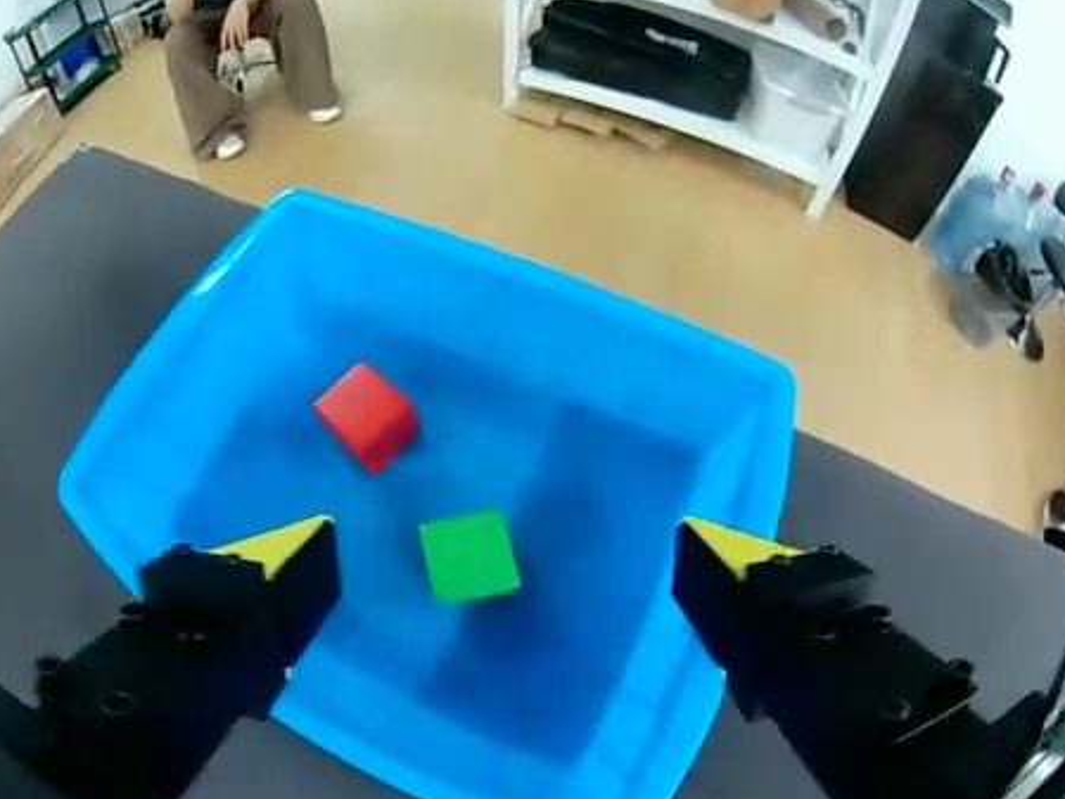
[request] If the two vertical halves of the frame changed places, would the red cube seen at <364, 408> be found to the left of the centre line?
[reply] no
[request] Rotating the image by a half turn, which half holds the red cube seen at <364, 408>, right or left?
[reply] right
